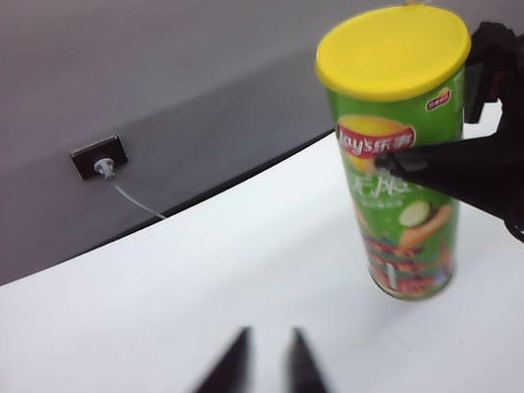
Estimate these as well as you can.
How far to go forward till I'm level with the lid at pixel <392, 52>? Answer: approx. 6.5in
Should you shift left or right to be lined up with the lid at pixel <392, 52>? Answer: right
